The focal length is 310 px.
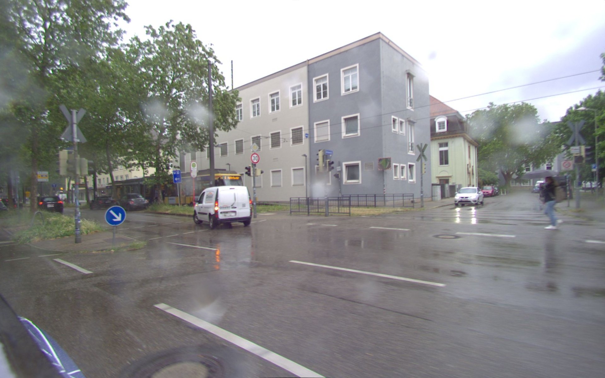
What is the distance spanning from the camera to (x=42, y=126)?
16.2m

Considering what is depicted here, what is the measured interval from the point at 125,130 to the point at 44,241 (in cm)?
2336

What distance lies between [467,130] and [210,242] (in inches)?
2085

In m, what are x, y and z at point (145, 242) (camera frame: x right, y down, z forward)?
(-4.97, 1.74, 10.26)

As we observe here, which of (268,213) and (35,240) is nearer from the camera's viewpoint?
(35,240)

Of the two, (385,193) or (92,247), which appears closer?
(92,247)

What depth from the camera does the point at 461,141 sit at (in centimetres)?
4740

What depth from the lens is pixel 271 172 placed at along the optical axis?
32651mm

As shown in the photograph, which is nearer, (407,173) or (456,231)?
(456,231)

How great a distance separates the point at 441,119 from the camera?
49.4 meters

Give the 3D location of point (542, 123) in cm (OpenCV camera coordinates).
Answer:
(5735, -1459, 7360)

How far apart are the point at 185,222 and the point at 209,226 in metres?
10.5

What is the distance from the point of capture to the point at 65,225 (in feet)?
45.1

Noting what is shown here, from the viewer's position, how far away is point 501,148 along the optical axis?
71.5m

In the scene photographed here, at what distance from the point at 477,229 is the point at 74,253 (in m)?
12.4

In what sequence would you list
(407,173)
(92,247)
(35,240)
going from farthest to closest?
(407,173), (35,240), (92,247)

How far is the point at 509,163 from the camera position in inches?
2797

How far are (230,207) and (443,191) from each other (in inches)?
1238

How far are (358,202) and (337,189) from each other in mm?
2275

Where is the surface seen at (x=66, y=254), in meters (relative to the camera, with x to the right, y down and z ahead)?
(-6.70, 1.87, 9.11)

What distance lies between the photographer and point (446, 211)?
58.4 feet

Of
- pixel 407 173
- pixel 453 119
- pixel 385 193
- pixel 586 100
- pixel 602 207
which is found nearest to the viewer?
pixel 602 207

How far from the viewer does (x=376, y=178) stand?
80.8 ft
